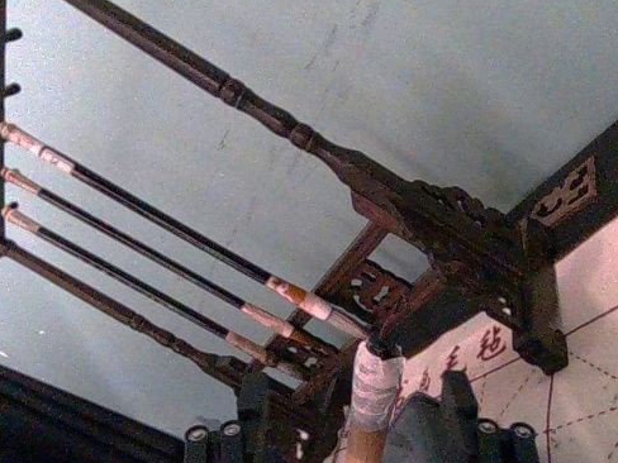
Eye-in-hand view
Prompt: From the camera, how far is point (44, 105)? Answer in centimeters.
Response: 45.6 cm

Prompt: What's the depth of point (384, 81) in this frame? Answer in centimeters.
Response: 33.9 cm

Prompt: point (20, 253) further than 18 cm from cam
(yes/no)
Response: yes

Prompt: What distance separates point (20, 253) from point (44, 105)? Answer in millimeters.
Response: 139 mm

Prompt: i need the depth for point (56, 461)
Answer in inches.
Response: 36.1 in

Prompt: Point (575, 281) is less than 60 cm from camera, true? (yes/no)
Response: yes

